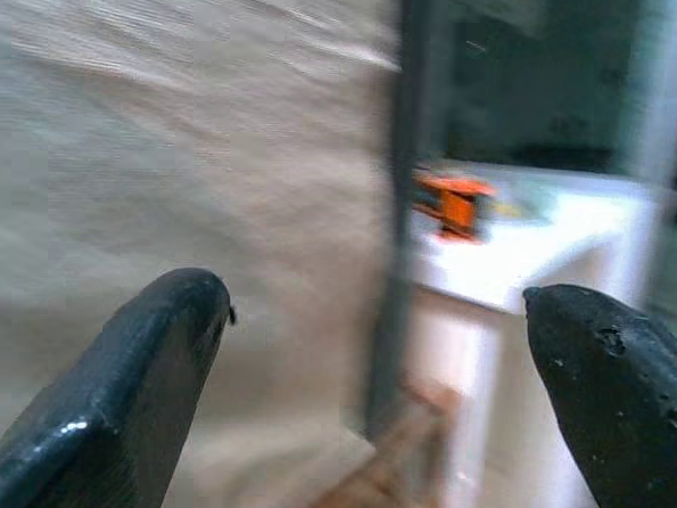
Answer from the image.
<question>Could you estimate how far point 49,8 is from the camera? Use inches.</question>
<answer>It's 7.4 in away.</answer>
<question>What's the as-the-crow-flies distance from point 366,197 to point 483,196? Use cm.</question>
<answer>35.5 cm</answer>
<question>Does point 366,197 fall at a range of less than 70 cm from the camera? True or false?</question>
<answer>True</answer>
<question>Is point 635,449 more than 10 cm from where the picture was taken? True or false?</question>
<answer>False</answer>
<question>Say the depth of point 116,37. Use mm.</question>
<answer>Somewhere near 207 mm.</answer>
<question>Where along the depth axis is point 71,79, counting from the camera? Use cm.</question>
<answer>It's about 19.8 cm away.</answer>
